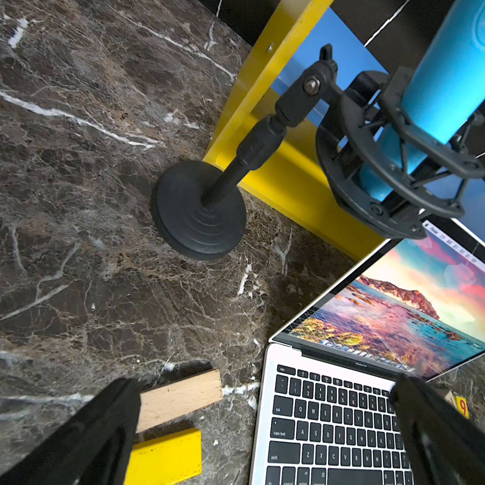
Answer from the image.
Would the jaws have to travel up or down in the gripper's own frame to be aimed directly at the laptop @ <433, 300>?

down

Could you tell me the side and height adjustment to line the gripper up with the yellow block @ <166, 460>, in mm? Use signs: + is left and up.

[77, -152]

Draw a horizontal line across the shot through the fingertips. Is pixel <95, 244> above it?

Yep

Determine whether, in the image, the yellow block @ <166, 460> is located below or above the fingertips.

Below

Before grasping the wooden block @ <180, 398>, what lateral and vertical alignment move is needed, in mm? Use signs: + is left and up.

[72, -129]

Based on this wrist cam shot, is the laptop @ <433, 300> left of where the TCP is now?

Nope

